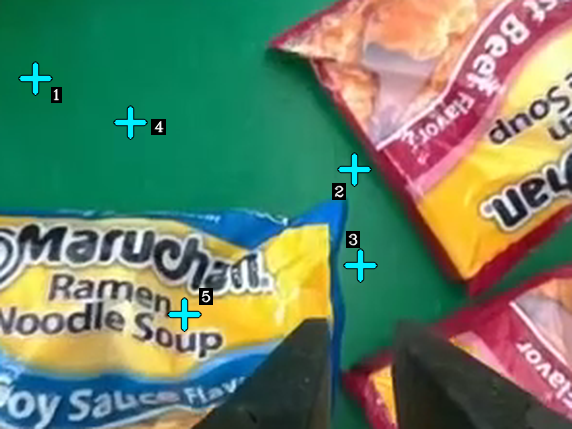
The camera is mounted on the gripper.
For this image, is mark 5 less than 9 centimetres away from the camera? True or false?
false
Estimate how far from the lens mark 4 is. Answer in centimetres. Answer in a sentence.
The depth of mark 4 is 22.1 centimetres.
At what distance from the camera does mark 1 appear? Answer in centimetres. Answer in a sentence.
In camera coordinates, mark 1 has a depth of 22.1 centimetres.
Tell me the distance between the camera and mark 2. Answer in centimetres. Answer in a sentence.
Judging by eye, mark 2 is 22.4 centimetres from the camera.
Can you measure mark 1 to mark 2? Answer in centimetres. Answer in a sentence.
Taking depth into account, mark 1 and mark 2 are 11.5 centimetres apart.
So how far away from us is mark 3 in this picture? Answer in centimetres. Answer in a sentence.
Judging by eye, mark 3 is 22.0 centimetres from the camera.
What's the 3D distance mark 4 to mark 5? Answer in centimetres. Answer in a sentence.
Mark 5 lies at a distance from mark 4 of about 7.8 centimetres.
